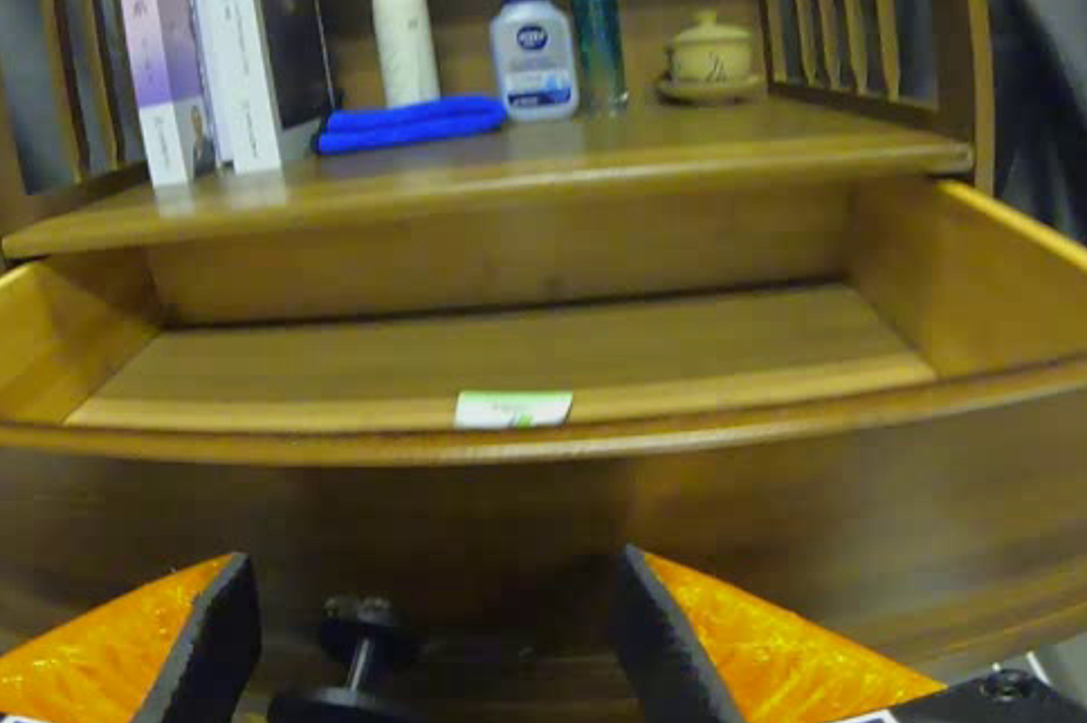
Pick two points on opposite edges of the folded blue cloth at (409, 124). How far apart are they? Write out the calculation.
Real size ≈ 13.5 cm
Edge pixels: (315, 137), (507, 112)
Size in pixels = √((507 - 315)² + (137 - 112)²) = 194 px
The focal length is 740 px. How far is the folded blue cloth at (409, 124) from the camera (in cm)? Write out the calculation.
Distance = focal length × real size / size in pixels = 740 × 13.5 / 194 = 51.5 cm
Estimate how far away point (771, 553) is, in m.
0.133
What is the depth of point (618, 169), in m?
0.316
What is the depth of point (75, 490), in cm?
15.0
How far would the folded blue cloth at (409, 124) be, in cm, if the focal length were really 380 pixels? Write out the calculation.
Distance = focal length × real size / size in pixels = 380 × 13.5 / 194 = 26.4 cm
